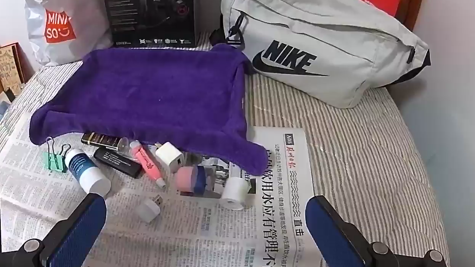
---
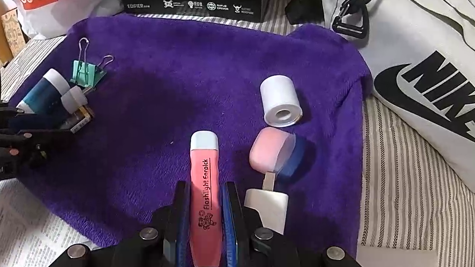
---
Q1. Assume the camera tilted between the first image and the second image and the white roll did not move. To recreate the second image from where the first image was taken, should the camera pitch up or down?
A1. down

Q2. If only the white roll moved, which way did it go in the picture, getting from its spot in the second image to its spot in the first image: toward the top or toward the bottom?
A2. toward the bottom

